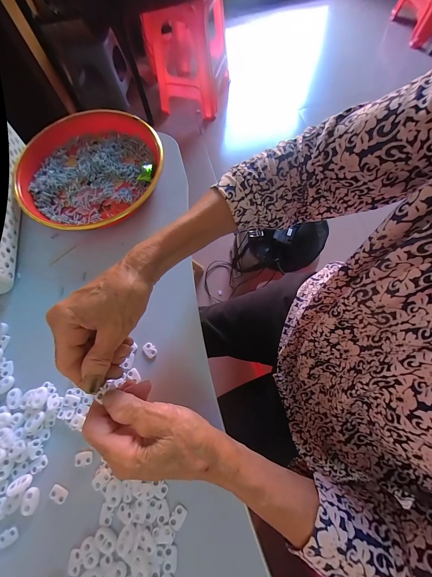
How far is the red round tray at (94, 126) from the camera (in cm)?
36.1
